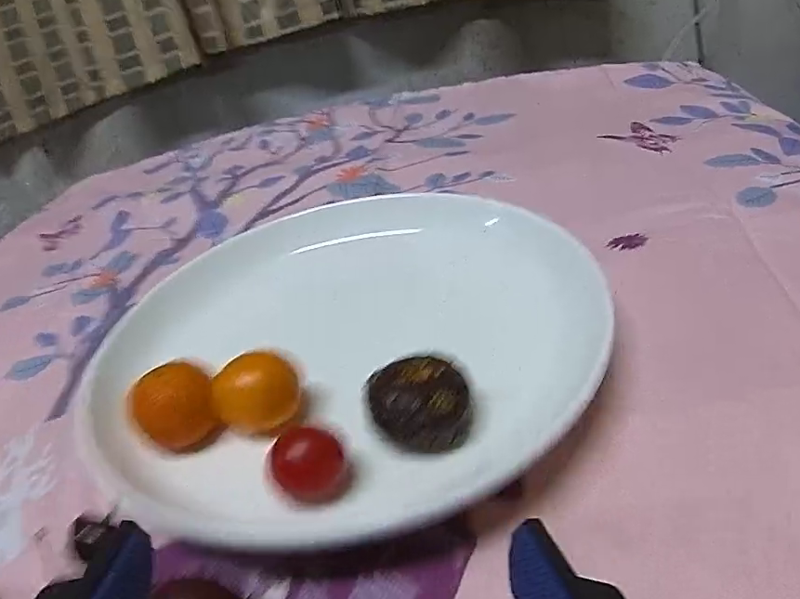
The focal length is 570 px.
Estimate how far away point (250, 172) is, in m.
0.545
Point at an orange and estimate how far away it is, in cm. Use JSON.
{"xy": [259, 394], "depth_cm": 23.6}
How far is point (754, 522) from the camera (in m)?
0.155
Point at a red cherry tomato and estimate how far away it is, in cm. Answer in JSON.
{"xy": [306, 461], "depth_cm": 20.4}
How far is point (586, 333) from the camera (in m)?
0.220
